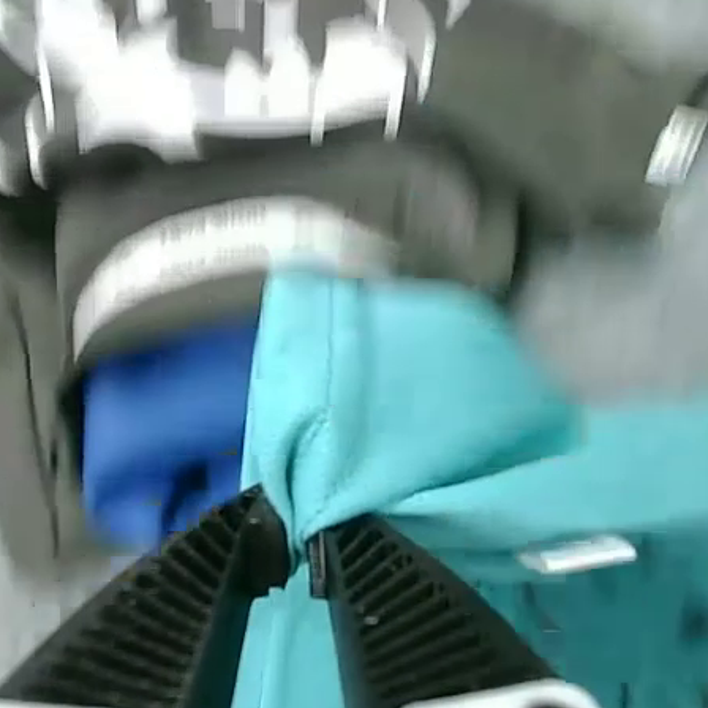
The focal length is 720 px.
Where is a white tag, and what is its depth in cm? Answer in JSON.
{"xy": [677, 146], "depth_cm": 25.4}
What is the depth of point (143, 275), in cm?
17.3
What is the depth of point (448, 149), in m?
0.197
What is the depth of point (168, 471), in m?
0.179
